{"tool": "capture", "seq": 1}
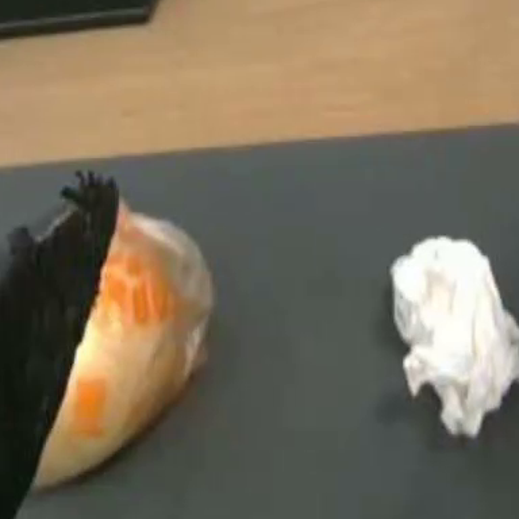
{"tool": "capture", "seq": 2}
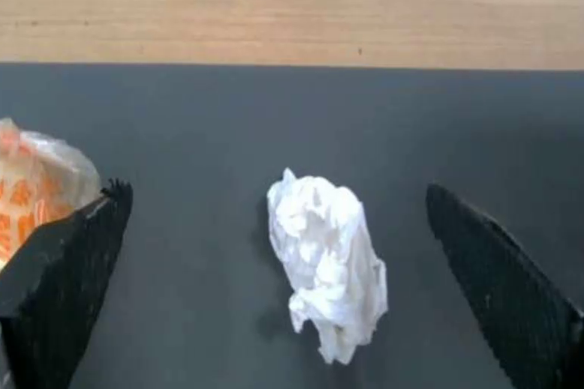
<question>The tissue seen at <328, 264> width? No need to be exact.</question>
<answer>Close to 0.04 m.</answer>
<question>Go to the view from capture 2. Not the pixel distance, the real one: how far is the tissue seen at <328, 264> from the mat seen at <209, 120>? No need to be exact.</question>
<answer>It comes to 0.12 m.</answer>
